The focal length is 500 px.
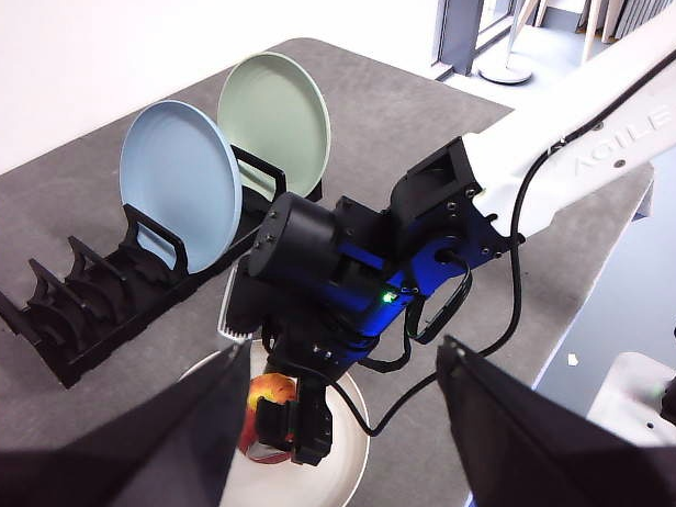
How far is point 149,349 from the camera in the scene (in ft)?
1.794

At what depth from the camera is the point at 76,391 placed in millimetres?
512

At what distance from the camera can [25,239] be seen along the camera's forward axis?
26.34 inches

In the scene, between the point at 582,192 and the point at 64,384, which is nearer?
the point at 582,192

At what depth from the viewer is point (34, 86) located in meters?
0.758

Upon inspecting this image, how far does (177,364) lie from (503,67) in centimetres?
262.4

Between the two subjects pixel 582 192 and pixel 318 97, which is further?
pixel 318 97

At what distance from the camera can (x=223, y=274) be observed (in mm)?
624

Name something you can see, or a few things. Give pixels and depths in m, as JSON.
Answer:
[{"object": "blue plate", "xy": [179, 186], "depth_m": 0.606}]

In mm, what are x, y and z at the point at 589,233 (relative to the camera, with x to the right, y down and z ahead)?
(343, -28, 677)

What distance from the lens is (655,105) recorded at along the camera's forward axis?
251mm

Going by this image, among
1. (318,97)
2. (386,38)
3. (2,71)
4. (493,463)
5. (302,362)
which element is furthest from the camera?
(386,38)

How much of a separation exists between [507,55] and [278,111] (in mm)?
2366

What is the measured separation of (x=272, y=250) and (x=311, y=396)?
0.434ft

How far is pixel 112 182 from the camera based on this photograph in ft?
2.471

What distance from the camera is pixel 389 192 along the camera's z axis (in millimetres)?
739

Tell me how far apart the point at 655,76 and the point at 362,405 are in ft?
1.220

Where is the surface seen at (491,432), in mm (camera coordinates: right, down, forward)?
(30, 35, 98)
